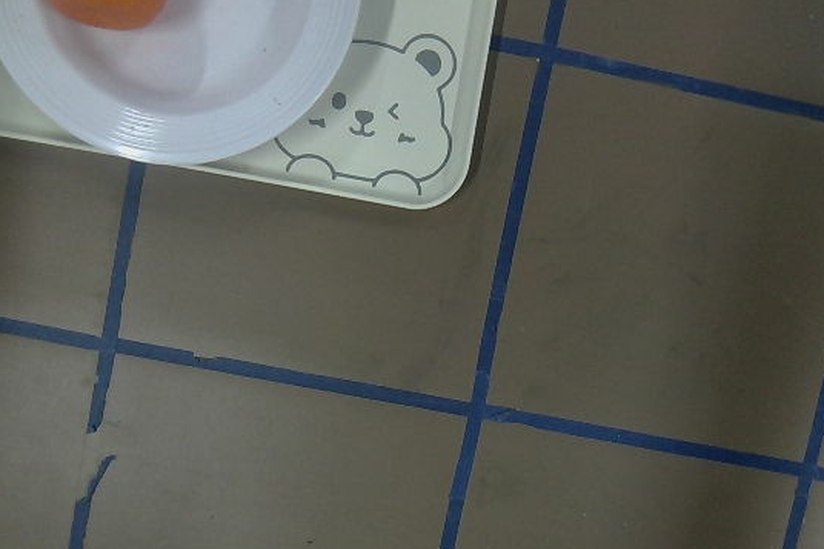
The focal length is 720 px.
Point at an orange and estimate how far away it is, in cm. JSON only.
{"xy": [108, 3], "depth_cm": 41.8}
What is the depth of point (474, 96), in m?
0.459
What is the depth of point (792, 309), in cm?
48.7
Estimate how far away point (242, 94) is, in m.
0.452
